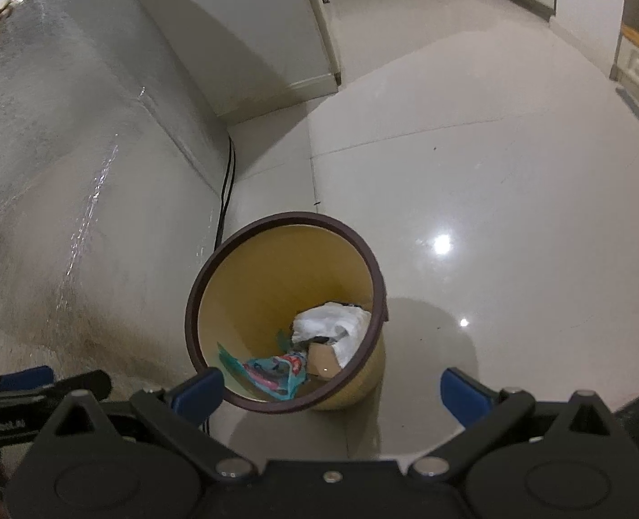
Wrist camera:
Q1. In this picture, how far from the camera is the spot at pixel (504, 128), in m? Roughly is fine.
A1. 0.76 metres

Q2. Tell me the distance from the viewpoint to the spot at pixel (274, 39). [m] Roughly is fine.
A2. 0.85 metres

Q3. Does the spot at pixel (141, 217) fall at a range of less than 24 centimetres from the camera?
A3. No

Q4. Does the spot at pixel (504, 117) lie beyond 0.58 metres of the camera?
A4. Yes

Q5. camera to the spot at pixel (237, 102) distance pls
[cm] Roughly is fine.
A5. 101 centimetres

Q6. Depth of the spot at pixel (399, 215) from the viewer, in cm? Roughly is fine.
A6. 71 centimetres

